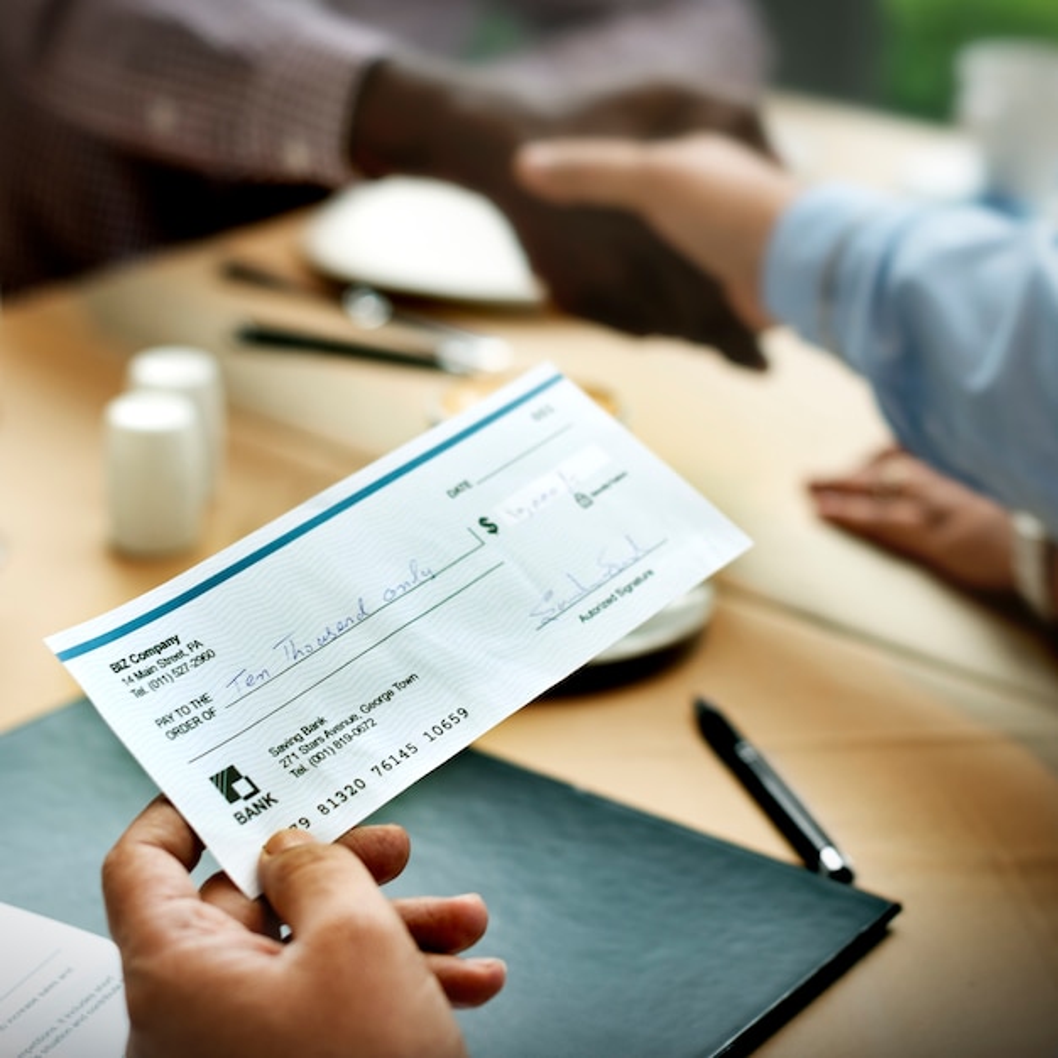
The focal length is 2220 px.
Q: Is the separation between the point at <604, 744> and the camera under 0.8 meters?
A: No
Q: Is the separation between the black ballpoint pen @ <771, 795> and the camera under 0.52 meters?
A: No
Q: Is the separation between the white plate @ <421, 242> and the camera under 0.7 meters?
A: No
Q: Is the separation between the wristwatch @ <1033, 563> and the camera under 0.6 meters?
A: No
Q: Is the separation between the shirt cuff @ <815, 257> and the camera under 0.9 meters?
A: No
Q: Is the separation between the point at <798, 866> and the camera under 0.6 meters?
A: No
